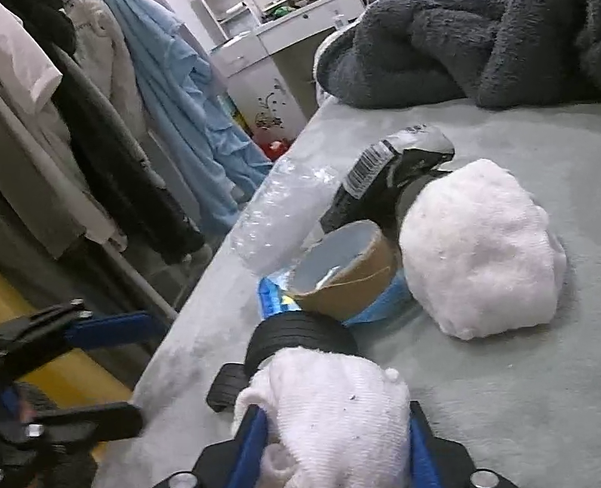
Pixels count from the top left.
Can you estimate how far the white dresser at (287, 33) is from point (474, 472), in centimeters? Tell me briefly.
The distance from point (474, 472) to the white dresser at (287, 33) is 171cm.

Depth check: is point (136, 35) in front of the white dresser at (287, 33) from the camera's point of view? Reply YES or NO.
YES

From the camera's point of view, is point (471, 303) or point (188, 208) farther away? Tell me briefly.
Between point (188, 208) and point (471, 303), the one lying at greater depth is point (188, 208).

